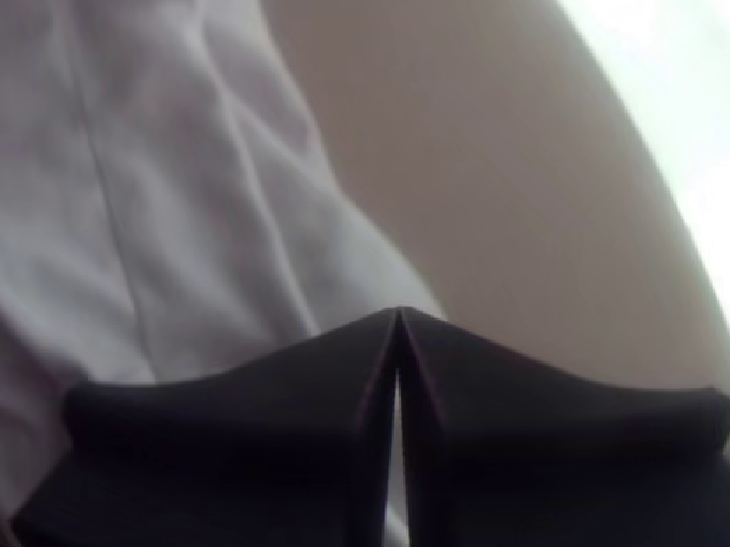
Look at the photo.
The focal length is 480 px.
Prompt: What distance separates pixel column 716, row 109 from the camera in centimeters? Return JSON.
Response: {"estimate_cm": 37.2}

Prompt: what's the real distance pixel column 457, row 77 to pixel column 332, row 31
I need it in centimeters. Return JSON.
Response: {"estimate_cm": 7.4}

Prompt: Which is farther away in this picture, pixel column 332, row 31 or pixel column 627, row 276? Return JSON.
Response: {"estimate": "pixel column 627, row 276"}

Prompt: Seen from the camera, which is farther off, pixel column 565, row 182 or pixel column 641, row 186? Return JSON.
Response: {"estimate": "pixel column 641, row 186"}

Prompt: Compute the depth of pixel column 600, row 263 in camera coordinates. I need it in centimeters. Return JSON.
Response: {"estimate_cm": 25.8}

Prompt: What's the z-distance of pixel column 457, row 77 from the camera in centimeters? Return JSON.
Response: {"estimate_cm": 24.2}

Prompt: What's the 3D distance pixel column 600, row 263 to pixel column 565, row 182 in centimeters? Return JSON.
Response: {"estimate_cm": 5.3}

